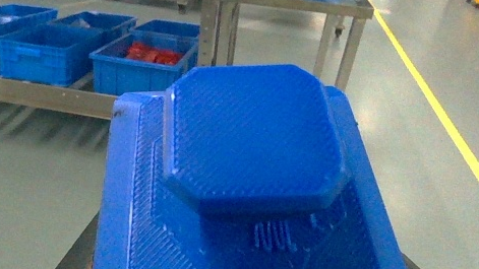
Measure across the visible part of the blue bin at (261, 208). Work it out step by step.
Actual size: about 4.7 cm
Edges: (101, 208), (384, 208)
Apparent size = 384 - 101 = 283 px
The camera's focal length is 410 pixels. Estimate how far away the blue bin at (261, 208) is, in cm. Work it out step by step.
Depth = focal length * actual size / apparent size = 410 * 4.7 / 283 = 6.8 cm
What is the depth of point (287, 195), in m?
0.057
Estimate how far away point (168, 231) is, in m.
0.063
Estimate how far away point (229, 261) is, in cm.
6.1
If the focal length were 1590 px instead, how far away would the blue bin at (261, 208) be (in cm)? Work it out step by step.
Depth = focal length * actual size / apparent size = 1590 * 4.7 / 283 = 26.4 cm
